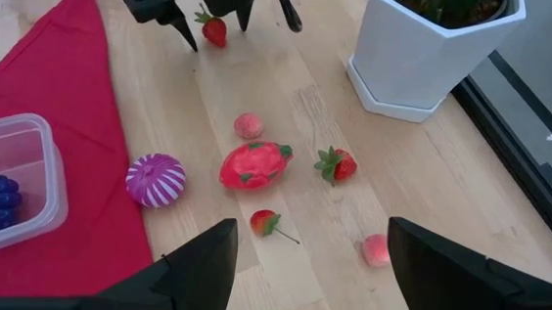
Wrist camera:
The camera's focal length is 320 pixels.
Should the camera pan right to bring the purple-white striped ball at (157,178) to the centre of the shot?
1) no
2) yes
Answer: 1
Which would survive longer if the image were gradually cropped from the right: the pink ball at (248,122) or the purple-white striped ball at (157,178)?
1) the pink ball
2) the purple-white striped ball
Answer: 2
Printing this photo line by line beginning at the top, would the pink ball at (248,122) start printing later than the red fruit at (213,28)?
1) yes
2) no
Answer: 1
